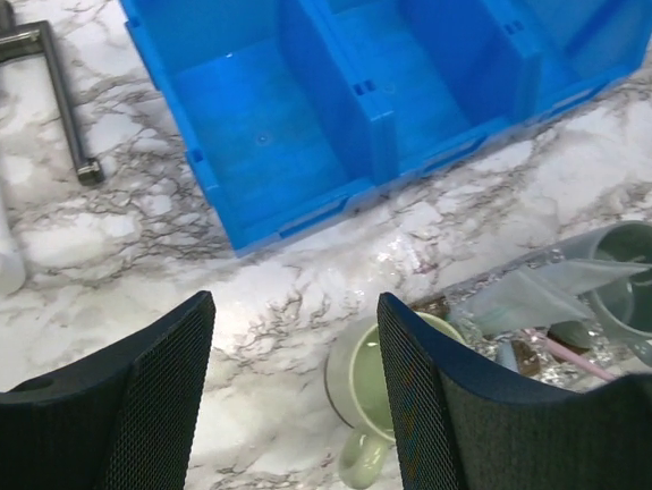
(1) Estimate how far from the lens the dark metal handle at pixel (65,106) is. Report lengths in m. Leave out the unit.
Solution: 0.435
(2) Tell me the distance between the camera and point (501,39). Report lengths in m. Leave out the unit.
Solution: 0.402
(3) Can you tell how much farther the camera is from the green cup at pixel (369,383) than from the tube at pixel (539,292)? Report lengths in m. Leave out the unit.
Solution: 0.121
(4) Tell me the distance from the viewpoint to the pink toothbrush at pixel (575,360). Report lengths in m. Leave out the unit.
Solution: 0.325
